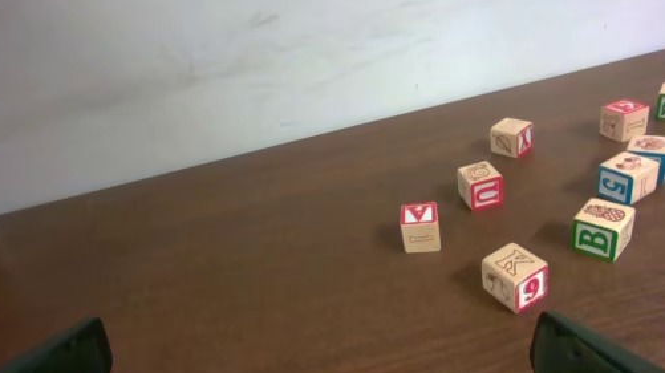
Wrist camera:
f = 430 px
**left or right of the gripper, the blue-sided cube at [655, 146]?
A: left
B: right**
B

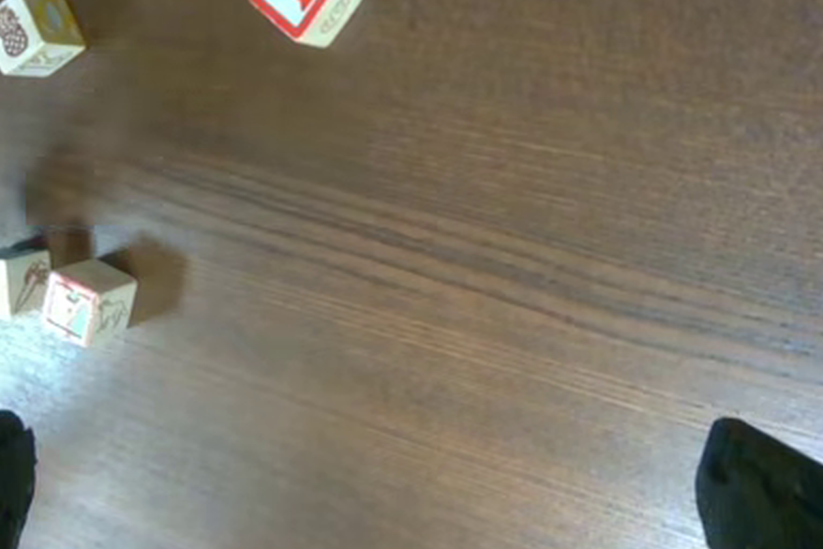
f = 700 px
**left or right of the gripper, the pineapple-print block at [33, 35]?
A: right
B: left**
B

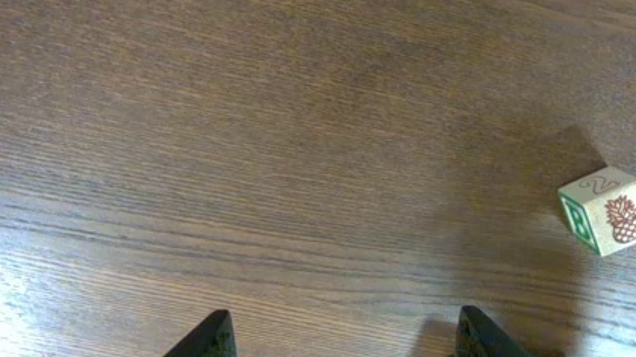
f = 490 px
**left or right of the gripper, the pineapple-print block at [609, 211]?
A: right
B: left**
A

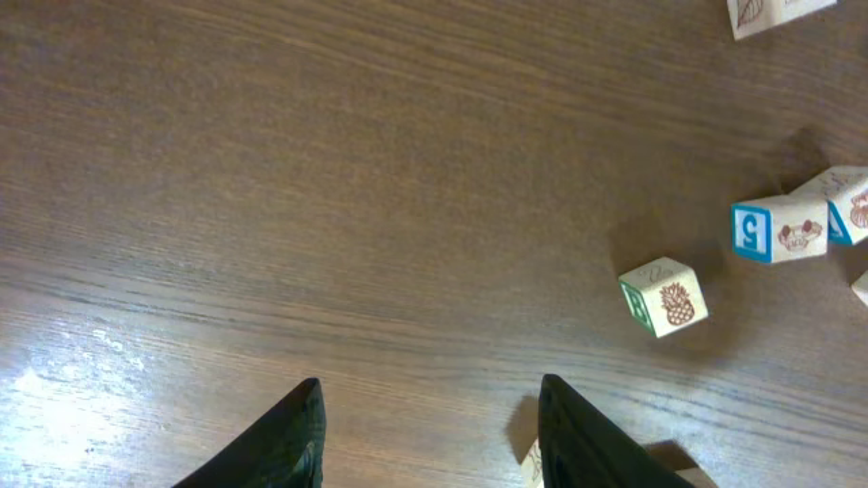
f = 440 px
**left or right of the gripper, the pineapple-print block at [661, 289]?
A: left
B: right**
B

